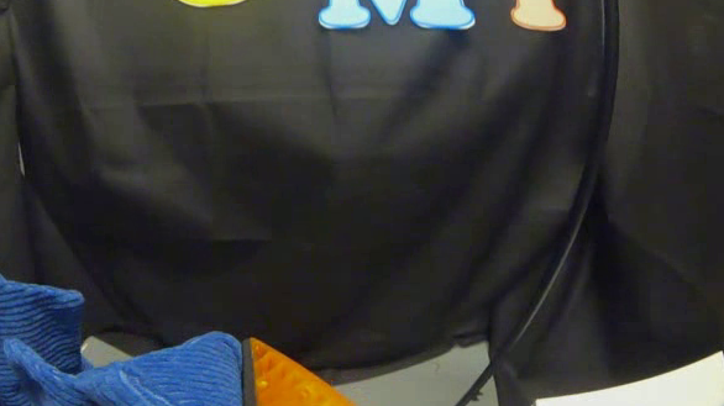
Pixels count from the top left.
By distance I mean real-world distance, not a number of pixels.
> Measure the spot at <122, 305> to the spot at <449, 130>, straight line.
approx. 103.6 cm
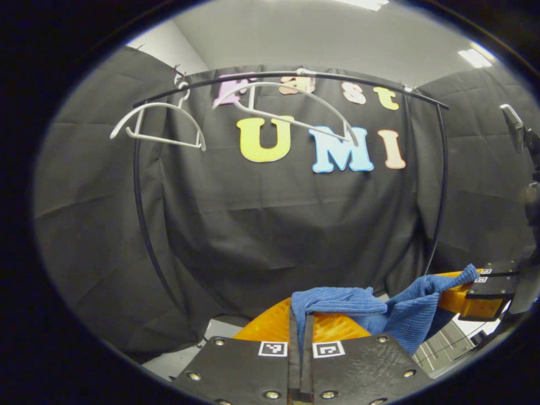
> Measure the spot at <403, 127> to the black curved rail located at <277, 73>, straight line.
approx. 111.2 cm
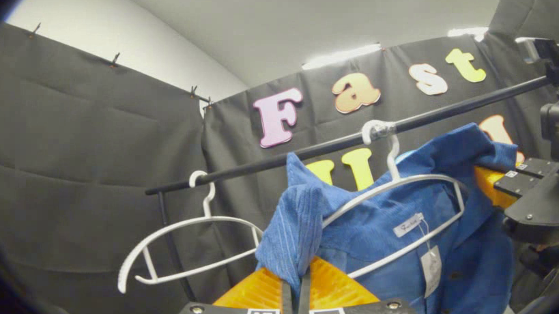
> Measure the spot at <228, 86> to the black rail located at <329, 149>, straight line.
approx. 253.2 cm
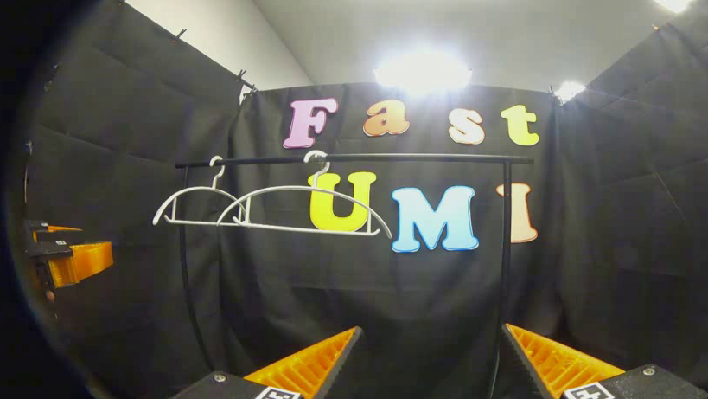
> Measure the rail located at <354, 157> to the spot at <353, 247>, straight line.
approx. 62.0 cm
